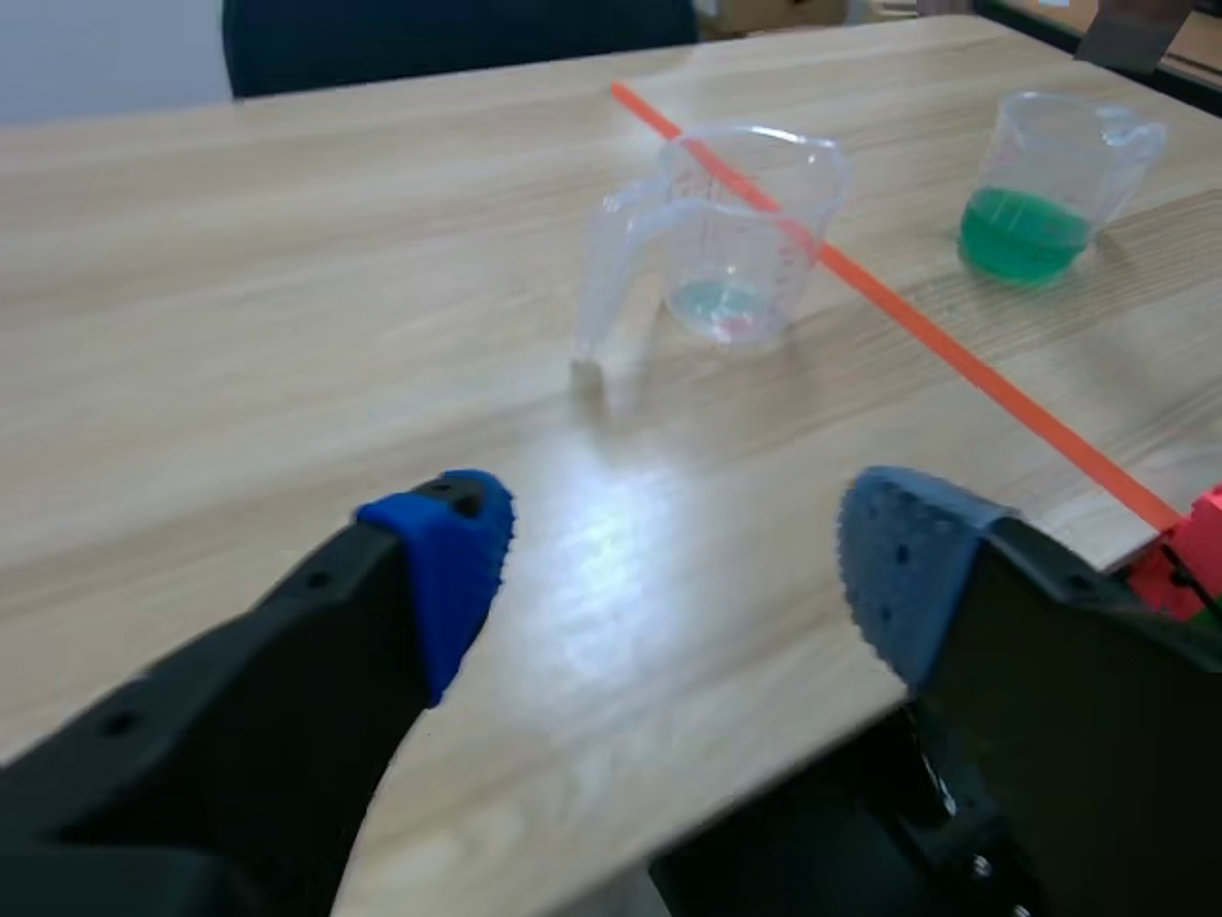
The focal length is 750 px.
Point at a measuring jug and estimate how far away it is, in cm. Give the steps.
Location: (1066, 161)
Edge pixels: (1029, 282), (1089, 104)
Size in pixels = sqrt((1089 - 1029)**2 + (282 - 104)**2) = 188 px
Physical size ~ 11.6 cm
Distance from the camera = focal length * physical size / size in pixels = 750 * 11.6 / 188 = 46.3 cm
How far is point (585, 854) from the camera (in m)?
0.23
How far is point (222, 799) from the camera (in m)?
0.07
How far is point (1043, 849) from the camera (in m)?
0.09
